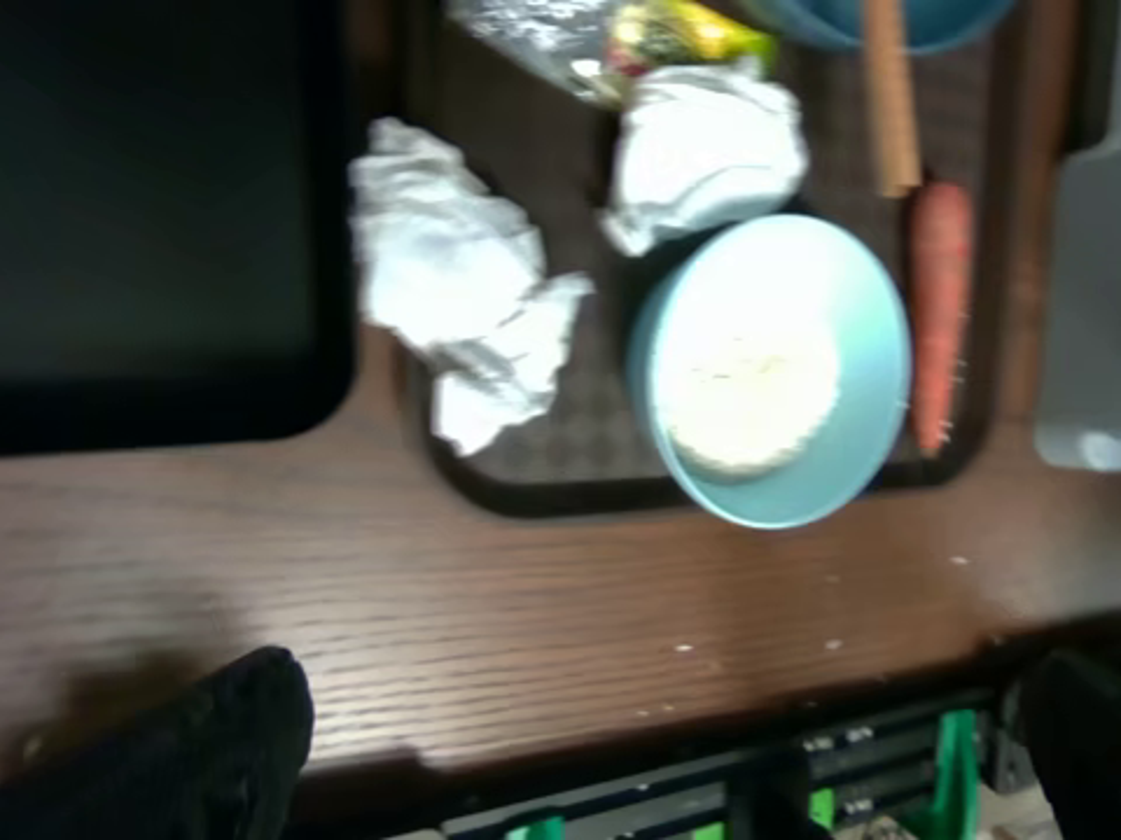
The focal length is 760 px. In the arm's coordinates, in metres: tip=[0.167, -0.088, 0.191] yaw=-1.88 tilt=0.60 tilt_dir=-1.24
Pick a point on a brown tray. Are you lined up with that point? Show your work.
Brown tray: pixel (573, 465)
Spot straight below the gripper: (389, 457)
Error right in the image: about 0.069 m
Error up in the image: about -0.007 m
Image right, in the arm's axes = (cos(yaw), sin(yaw)) = (cos(-1.88), sin(-1.88)) = (-0.304, -0.953)
Image up, in the arm's axes = (-sin(yaw), cos(yaw)) = (0.953, -0.304)
Move = error right * image right + error up * image up = 0.069 * (-0.304, -0.953) + (-0.007) * (0.953, -0.304) = (-0.028, -0.064) m
Target = tip + move = (0.167, -0.088) + (-0.028, -0.064) = (0.139, -0.152) m
Length of the move = sqrt((-0.028)^2 + (-0.064)^2) = 0.070 m
Lined up (within 0.02 m)? 0.070 >= 0.02, so no
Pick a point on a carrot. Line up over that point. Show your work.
Carrot: pixel (942, 201)
Spot straight below the gripper: (389, 457)
Error right in the image: about 0.241 m
Error up in the image: about 0.107 m
Image right, in the arm's axes = (cos(yaw), sin(yaw)) = (cos(-1.88), sin(-1.88)) = (-0.304, -0.953)
Image up, in the arm's axes = (-sin(yaw), cos(yaw)) = (0.953, -0.304)
Move = error right * image right + error up * image up = 0.241 * (-0.304, -0.953) + 0.107 * (0.953, -0.304) = (0.029, -0.262) m
Target = tip + move = (0.167, -0.088) + (0.029, -0.262) = (0.196, -0.350) m
Length of the move = sqrt(0.029^2 + (-0.262)^2) = 0.264 m
Lined up already (within 0.02 m)? 0.264 >= 0.02, so no
